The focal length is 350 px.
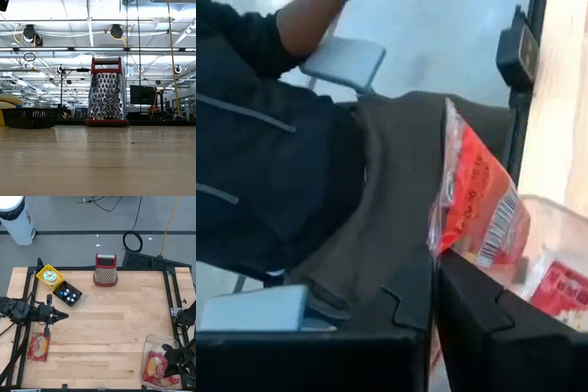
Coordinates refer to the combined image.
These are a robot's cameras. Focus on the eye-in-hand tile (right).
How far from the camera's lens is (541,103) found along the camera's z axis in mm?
371

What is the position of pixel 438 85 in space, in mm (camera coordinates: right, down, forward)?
(213, -508, 1618)

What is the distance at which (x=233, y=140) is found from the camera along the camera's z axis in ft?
1.645

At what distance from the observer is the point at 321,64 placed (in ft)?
2.419

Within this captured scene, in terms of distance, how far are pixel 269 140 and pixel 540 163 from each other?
380mm

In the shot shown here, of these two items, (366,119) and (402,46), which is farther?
(402,46)

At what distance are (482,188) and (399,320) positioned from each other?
0.218 feet

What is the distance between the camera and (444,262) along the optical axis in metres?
0.090

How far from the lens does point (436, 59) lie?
66.41 inches

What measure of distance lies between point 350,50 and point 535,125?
47.5cm

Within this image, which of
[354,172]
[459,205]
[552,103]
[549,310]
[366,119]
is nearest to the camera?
[459,205]

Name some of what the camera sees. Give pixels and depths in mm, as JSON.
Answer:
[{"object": "red food packet", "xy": [477, 214], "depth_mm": 115}]

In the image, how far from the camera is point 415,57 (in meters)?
1.777

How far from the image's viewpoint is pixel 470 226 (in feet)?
0.370

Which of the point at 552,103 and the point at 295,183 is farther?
the point at 295,183

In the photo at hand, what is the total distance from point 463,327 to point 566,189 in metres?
0.295

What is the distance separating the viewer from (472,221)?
113mm

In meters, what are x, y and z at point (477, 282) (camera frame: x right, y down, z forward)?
(0.019, 0.019, 0.077)
